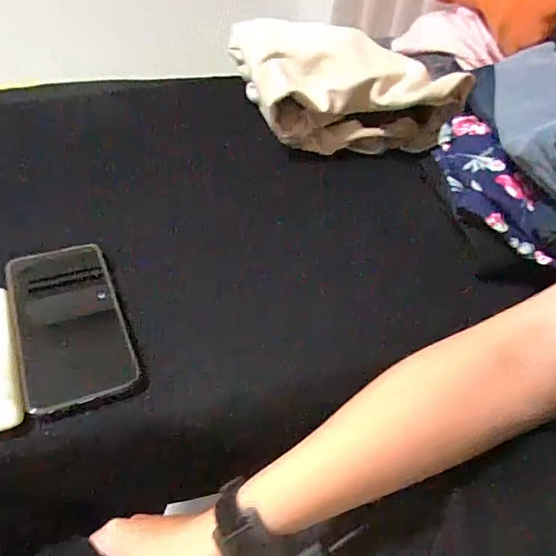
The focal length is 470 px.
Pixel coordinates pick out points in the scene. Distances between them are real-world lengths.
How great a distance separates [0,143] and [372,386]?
620 millimetres

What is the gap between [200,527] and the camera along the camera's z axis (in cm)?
33.1

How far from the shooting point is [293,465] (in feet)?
1.07

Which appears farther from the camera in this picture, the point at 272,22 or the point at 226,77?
the point at 226,77

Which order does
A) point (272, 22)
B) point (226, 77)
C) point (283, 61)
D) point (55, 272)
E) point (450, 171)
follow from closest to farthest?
point (55, 272)
point (450, 171)
point (283, 61)
point (272, 22)
point (226, 77)

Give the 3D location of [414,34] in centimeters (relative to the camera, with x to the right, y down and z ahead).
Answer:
(20.6, -36.3, 71.8)

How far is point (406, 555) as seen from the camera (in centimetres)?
36.3

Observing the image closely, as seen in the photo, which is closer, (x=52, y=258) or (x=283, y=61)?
(x=52, y=258)

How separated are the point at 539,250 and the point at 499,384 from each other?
18.9 centimetres

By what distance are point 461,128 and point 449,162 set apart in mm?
54

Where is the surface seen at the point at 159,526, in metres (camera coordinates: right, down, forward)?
(-0.089, 0.188, 0.345)

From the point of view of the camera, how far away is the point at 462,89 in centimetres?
56.5

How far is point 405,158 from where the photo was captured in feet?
2.19

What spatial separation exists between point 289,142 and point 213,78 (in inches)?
11.42

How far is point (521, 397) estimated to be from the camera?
295 mm

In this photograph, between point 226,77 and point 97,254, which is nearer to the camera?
point 97,254

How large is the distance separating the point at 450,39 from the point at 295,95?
0.945ft

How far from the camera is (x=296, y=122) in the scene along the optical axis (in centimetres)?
58.4

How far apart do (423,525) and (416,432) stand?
116 millimetres

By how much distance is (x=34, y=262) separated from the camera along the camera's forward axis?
41.6 centimetres

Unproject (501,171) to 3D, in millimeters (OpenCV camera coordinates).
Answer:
(228, -107, 476)

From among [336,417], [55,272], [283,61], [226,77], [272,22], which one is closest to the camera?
[336,417]

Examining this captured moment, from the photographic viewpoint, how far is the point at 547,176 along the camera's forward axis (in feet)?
1.31
